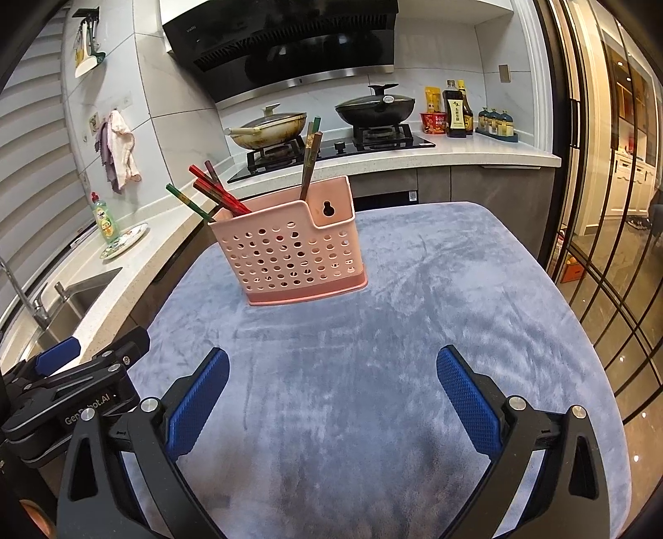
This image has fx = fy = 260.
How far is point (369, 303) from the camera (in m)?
0.33
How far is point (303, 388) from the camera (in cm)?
25.1
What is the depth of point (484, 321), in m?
0.26
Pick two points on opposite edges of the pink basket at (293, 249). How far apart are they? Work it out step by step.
Actual span ≈ 15.6 cm
Opposite edges: (276, 192), (301, 301)
Span in the image = √((301 − 276)² + (301 − 192)²) = 112 px
